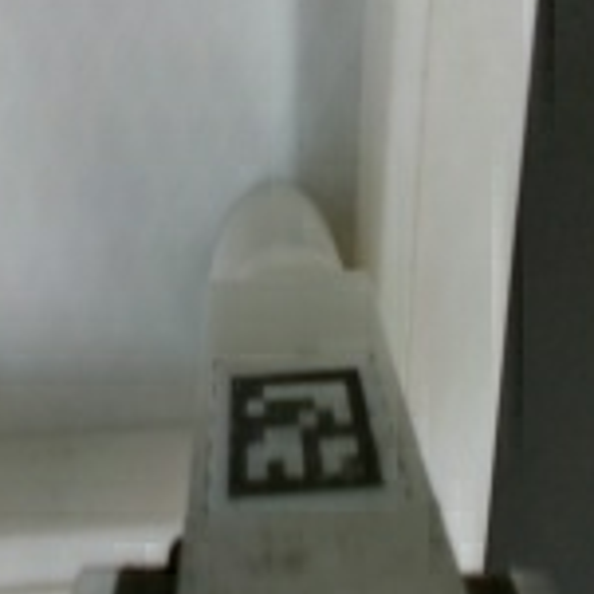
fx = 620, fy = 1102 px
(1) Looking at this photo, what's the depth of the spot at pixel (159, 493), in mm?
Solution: ~142 mm
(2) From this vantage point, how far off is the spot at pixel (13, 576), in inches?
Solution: ~5.2 in
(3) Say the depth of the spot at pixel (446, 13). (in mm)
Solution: ~117 mm
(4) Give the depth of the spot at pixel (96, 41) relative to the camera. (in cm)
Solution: ~13.6 cm
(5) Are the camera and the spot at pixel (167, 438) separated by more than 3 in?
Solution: Yes
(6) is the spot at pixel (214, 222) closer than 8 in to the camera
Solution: Yes
